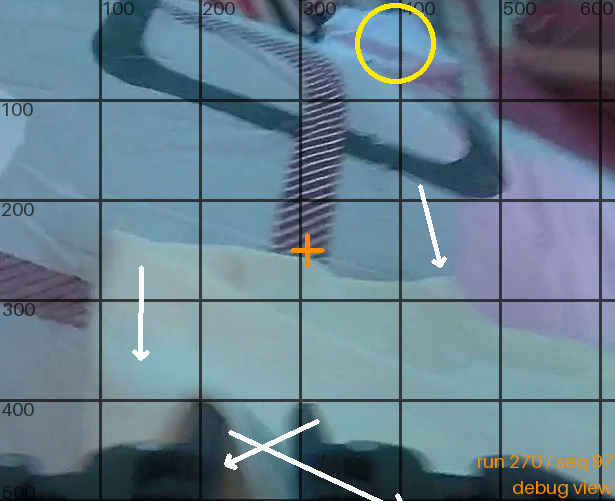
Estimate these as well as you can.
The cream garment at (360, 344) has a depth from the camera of 244 mm.
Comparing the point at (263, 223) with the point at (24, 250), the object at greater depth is the point at (263, 223).
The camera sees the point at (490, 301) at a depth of 296 mm.
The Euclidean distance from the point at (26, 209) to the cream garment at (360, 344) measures 142 mm.
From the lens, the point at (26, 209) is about 238 mm away.
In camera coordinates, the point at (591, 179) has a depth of 421 mm.
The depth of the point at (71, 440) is 181 mm.
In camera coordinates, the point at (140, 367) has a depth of 191 mm.
